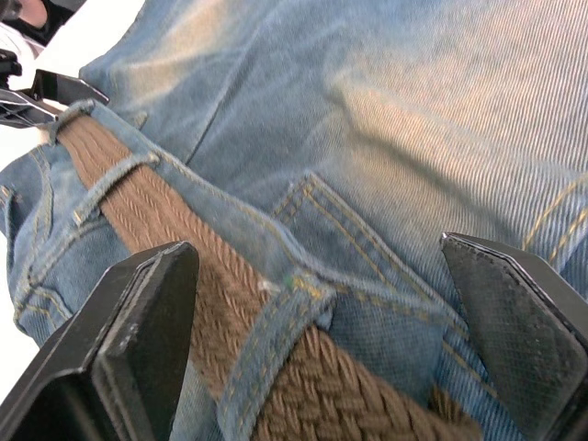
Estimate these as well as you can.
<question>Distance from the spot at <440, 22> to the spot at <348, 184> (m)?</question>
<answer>0.079 m</answer>
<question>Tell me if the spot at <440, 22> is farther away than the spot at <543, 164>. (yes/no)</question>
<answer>yes</answer>
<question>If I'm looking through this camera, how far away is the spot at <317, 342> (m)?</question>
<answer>Around 0.079 m.</answer>
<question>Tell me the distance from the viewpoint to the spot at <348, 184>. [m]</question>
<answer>It's about 0.134 m away.</answer>
